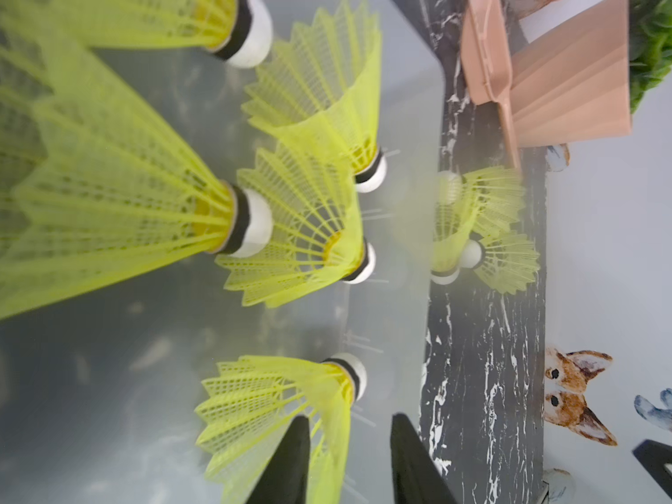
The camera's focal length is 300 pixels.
> tool tip to the pinched shuttlecock at pixel (262, 391), distance please
Measure in meters. Just the number.
0.061
